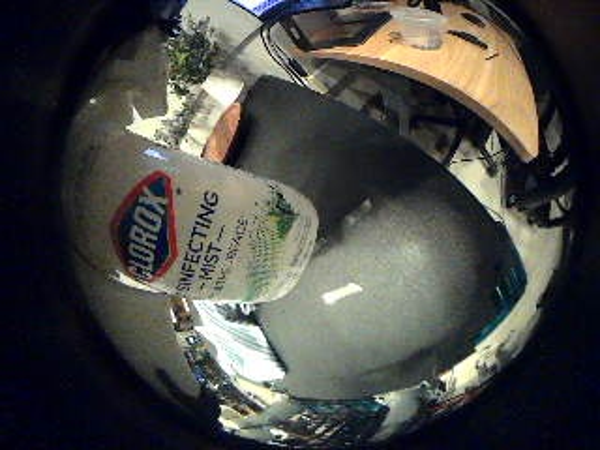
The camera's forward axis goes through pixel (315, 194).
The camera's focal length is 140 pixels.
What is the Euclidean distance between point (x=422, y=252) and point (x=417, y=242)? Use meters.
Roughly 0.012 m
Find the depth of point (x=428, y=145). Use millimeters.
Roughly 762 mm
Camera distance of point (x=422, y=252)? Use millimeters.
Roughly 113 mm
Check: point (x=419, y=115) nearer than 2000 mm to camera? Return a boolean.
True
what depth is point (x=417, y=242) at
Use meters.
Roughly 0.119 m
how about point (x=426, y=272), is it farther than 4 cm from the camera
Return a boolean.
True
